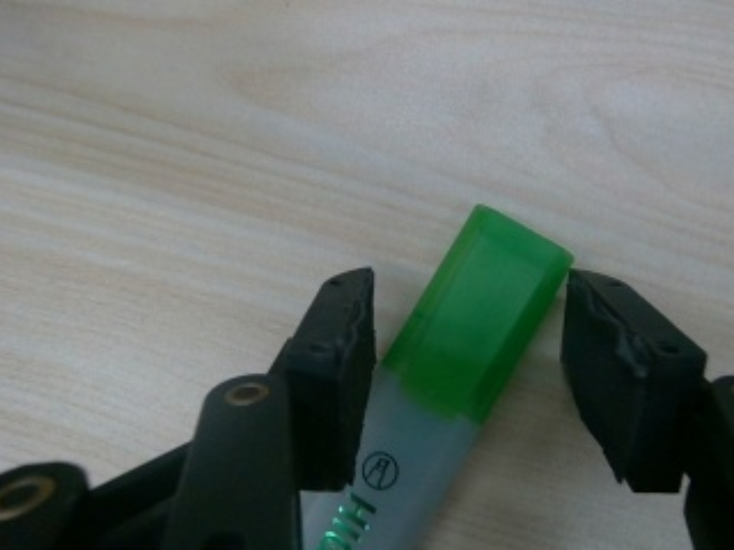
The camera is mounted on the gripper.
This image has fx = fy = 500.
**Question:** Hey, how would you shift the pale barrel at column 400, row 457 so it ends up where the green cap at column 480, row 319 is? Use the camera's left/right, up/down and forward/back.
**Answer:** 1.7 centimeters right / 2.7 centimeters up / 0.7 centimeters forward.

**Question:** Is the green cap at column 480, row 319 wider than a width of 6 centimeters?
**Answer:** No.

